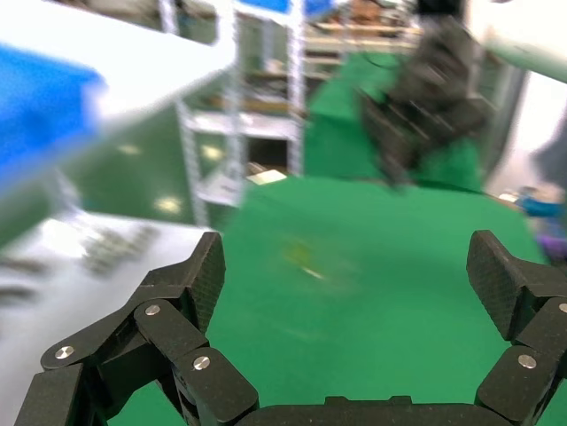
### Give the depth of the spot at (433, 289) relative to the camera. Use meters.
0.596 meters

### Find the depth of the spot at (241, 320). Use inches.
22.6 inches

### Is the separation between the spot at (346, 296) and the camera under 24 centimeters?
no

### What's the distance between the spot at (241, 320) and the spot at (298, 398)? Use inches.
6.0 inches

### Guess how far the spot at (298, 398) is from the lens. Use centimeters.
46.3 centimeters

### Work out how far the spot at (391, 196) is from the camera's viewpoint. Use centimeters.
84.8 centimeters

